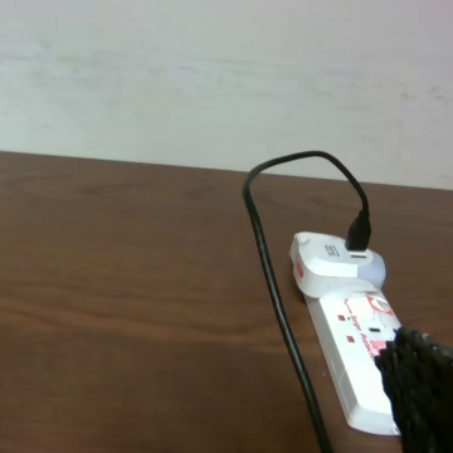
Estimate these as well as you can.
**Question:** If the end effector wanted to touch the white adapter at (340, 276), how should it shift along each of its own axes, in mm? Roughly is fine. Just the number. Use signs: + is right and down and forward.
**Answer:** [135, 104, 212]

